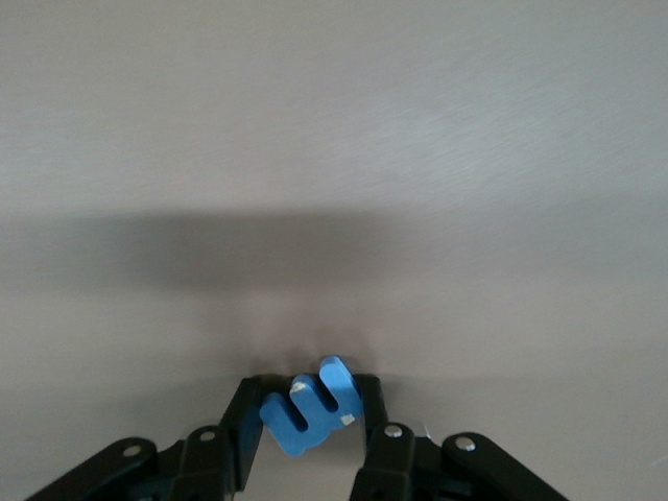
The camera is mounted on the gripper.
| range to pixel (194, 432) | 12 cm |
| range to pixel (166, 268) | 15 cm |
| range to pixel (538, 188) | 14 cm |
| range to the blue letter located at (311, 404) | 14 cm |
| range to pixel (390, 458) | 10 cm |
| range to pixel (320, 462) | 16 cm |
